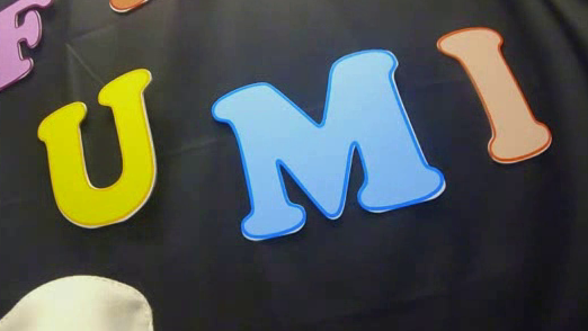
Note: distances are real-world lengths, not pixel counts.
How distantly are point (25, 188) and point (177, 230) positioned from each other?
370 millimetres

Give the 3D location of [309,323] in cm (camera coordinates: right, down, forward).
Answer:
(3.9, 27.4, 52.2)

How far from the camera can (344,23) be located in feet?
2.004

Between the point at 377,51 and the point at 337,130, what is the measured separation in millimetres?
182

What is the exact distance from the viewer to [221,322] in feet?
1.723

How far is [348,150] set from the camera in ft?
1.871

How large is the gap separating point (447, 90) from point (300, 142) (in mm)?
286

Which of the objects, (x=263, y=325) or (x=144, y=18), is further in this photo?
(x=144, y=18)

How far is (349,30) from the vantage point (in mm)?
607

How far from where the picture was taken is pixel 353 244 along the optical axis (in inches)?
21.50

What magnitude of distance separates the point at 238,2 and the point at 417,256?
0.591 metres

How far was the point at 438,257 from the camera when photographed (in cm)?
53.4

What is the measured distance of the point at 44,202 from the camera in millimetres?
590

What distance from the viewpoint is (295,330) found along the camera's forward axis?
20.45 inches

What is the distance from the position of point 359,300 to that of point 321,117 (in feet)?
1.072

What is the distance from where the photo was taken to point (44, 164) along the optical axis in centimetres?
60.6

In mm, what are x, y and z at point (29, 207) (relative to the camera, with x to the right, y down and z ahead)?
(-533, 89, 589)

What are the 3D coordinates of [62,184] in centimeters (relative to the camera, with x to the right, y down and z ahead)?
(-45.1, 3.3, 60.5)

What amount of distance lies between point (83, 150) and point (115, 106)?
4.70 inches
